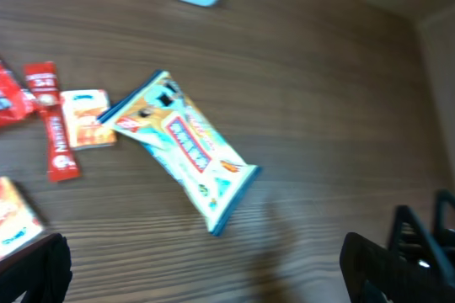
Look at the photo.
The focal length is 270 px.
* **TCP lateral offset to the red stick pack at pixel (40, 72):** left by 21.1 cm
* **remaining stroke from fingertips to the packet at pixel (157, 116):** 27.4 cm
* **the packet at pixel (157, 116) left-right relation to gripper:** left
* **end effector to the red stick pack at pixel (40, 72) axial:** 28.6 cm
* **gripper-frame vertical shift to the red stick pack at pixel (40, 72):** up by 1.0 cm
